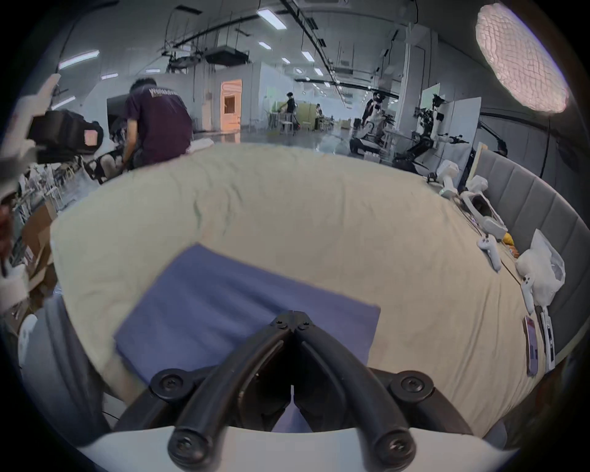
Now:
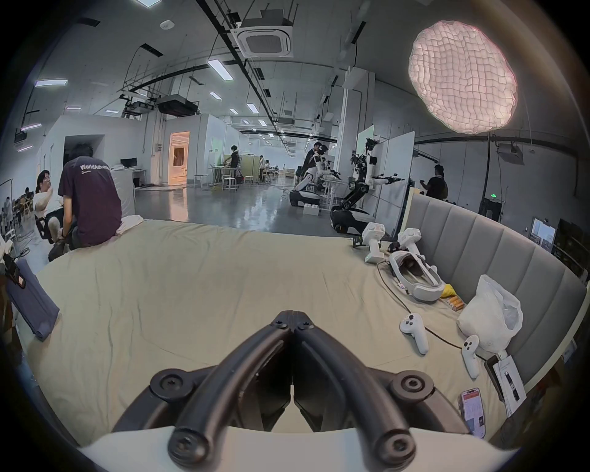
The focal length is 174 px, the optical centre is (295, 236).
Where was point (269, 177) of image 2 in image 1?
[325, 126]
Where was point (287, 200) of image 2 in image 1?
[345, 147]
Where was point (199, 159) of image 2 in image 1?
[253, 105]
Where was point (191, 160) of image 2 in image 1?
[245, 107]
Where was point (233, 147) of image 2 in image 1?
[289, 94]
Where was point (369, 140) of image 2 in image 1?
[436, 96]
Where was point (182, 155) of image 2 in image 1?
[233, 104]
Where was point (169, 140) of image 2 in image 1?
[219, 89]
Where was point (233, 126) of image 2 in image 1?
[286, 74]
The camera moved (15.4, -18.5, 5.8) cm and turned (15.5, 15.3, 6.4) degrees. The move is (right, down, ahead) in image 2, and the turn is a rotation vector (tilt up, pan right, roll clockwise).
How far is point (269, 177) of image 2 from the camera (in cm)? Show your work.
In image 1: (325, 126)
Lens distortion: too large to triangulate
Depth by eye: about 650.9 cm
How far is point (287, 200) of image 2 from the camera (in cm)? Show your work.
In image 1: (345, 147)
Lens distortion: too large to triangulate
Depth by eye: about 468.2 cm
